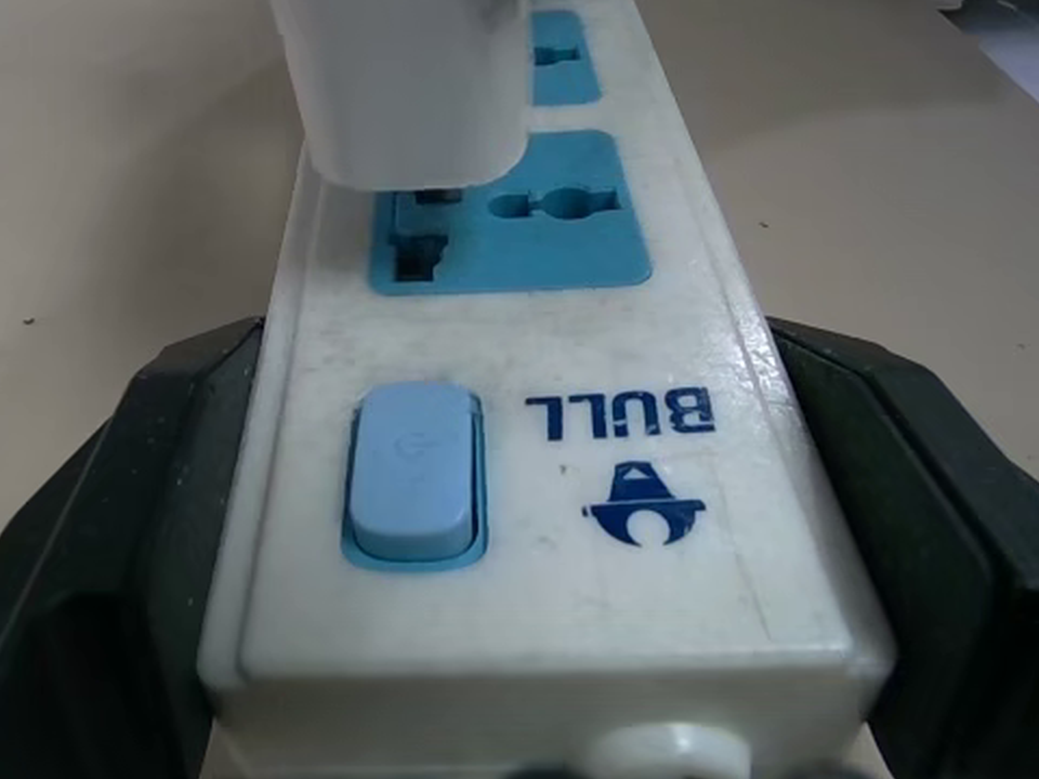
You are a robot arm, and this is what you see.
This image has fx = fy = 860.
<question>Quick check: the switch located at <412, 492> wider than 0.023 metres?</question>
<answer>No.</answer>
